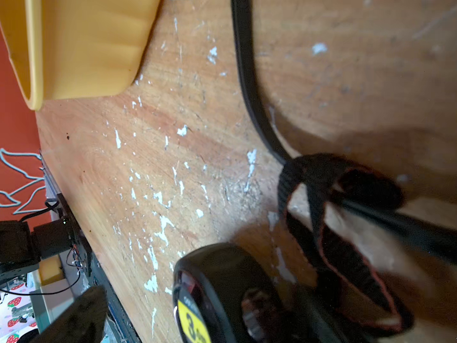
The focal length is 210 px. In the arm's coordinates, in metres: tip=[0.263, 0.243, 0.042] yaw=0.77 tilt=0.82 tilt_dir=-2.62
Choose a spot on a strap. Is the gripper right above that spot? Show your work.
Strap: pixel (334, 259)
Where the gripper would land: (204, 299)
Error right in the picture ≈ 0.041 m
Error up in the picture ≈ 0.027 m
Picture right, in the arm's axes = (cos(yaw), sin(yaw)) = (cos(0.77), sin(0.77)) = (0.718, 0.696)
Picture up, in the arm's axes = (-sin(yaw), cos(yaw)) = (-0.696, 0.718)
Move = error right × picture right + error up × picture up = 0.041 × (0.718, 0.696) + 0.027 × (-0.696, 0.718) = (0.011, 0.048) m
Target = tip + move = (0.263, 0.243) + (0.011, 0.048) = (0.274, 0.291) m
Length of the move = √(0.011² + 0.048²) = 0.049 m
Lined up (within 0.02 m)? 0.049 ≥ 0.02, so no
